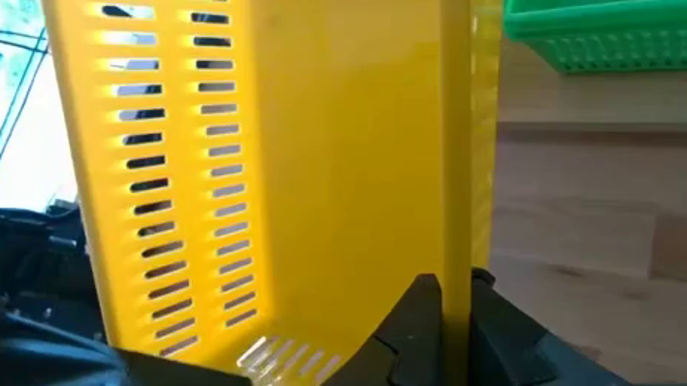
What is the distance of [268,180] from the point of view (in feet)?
0.662

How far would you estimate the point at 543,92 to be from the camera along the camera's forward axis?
321mm

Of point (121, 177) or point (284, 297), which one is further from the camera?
point (284, 297)

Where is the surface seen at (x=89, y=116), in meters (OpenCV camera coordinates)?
(-0.077, -0.023, 0.159)

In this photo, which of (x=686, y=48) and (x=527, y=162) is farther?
(x=527, y=162)

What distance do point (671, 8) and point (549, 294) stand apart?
0.165 metres

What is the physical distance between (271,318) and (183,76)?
101 mm

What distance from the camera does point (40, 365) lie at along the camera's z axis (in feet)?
0.491

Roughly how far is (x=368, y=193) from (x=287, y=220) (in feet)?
0.122

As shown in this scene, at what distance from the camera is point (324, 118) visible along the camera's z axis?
0.188 meters

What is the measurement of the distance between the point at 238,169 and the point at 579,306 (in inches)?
8.00

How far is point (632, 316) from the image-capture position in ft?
0.806

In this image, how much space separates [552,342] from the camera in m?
0.069

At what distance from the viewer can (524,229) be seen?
0.298m

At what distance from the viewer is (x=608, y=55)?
27.7 centimetres

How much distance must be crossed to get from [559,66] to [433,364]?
295 mm

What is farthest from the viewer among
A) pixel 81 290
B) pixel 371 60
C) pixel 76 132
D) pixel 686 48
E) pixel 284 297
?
pixel 81 290

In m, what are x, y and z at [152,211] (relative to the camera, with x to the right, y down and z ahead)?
(-0.065, 0.007, 0.175)

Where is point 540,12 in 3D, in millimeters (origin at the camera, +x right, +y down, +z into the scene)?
(110, -101, 261)

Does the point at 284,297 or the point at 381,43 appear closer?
the point at 381,43

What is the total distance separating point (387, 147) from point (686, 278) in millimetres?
187

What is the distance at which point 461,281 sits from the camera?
0.263 feet

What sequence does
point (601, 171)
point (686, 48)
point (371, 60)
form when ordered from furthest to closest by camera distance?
point (601, 171), point (686, 48), point (371, 60)
